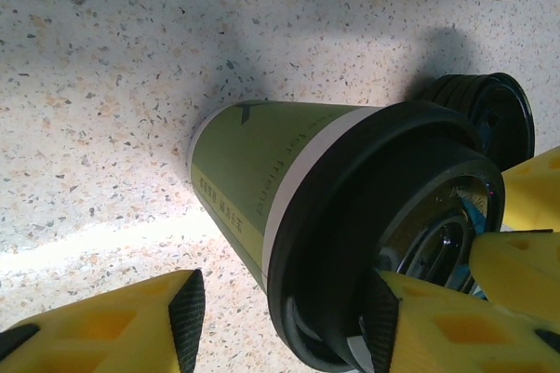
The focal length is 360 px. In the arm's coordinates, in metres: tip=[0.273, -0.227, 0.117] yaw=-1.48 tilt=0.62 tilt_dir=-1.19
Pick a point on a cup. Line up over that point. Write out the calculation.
Cup: pixel (251, 166)
Spot straight below the gripper: (283, 288)
Offset right in the image ≈ 0.009 m, after correcting for the viewing angle (in raw pixels, the point is left of the landing spot)
Offset up in the image ≈ 0.022 m
Image right, in the arm's axes = (cos(yaw), sin(yaw)) = (cos(-1.48), sin(-1.48)) = (0.091, -0.996)
Image up, in the arm's axes = (-sin(yaw), cos(yaw)) = (0.996, 0.091)
Move = offset right × image right + offset up × image up = 0.009 × (0.091, -0.996) + 0.022 × (0.996, 0.091) = (0.023, -0.007) m
New position = tip + move = (0.273, -0.227) + (0.023, -0.007) = (0.296, -0.234) m
Length of the move = √(0.023² + (-0.007)²) = 0.024 m
Already lined up (within 0.02 m)? 0.024 ≥ 0.02, so no
